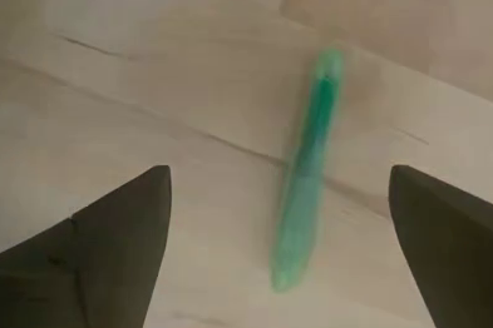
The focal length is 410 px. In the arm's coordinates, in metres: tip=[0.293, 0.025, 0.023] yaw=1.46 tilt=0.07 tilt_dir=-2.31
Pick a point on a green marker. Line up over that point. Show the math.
Green marker: at (304, 177)
Going straight down, the gripper lands at: (281, 135)
Gap right in the picture ≈ 0.009 m
Gap up in the picture ≈ -0.014 m
Picture right, in the arm's axes = (cos(yaw), sin(yaw)) = (cos(1.46), sin(1.46)) = (0.111, 0.994)
Picture up, in the arm's axes = (-sin(yaw), cos(yaw)) = (-0.994, 0.111)
Move = gap right · picture right + gap up · picture up = 0.009 · (0.111, 0.994) + (-0.014) · (-0.994, 0.111) = (0.015, 0.007) m
Target = tip + move = (0.293, 0.025) + (0.015, 0.007) = (0.308, 0.032) m
Distance to move = √(0.015² + 0.007²) = 0.017 m
Lined up before moving (within 0.02 m)? 0.017 < 0.02, so yes
